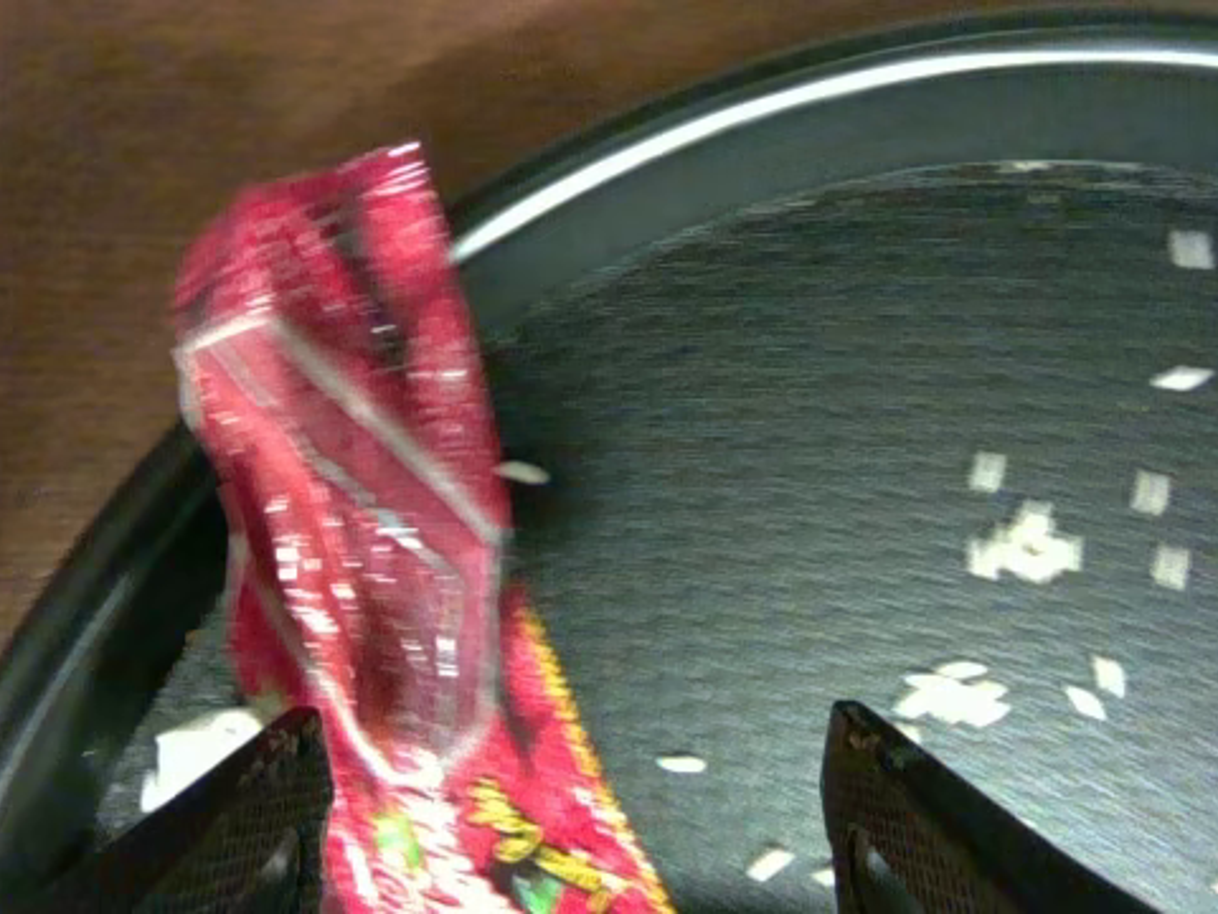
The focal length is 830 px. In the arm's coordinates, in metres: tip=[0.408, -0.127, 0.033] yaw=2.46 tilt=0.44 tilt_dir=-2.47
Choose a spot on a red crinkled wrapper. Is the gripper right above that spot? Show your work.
Red crinkled wrapper: pixel (351, 509)
Spot straight below the gripper: (559, 688)
Gap right in the picture ≈ -0.026 m
Gap up in the picture ≈ 0.026 m
Picture right, in the arm's axes = (cos(yaw), sin(yaw)) = (cos(2.46), sin(2.46)) = (-0.777, 0.630)
Picture up, in the arm's axes = (-sin(yaw), cos(yaw)) = (-0.630, -0.777)
Move = gap right × picture right + gap up × picture up = -0.026 × (-0.777, 0.630) + 0.026 × (-0.630, -0.777) = (0.004, -0.037) m
Target = tip + move = (0.408, -0.127) + (0.004, -0.037) = (0.412, -0.164) m
Distance to move = √(0.004² + (-0.037)²) = 0.037 m
Lined up (within 0.02 m)? 0.037 ≥ 0.02, so no
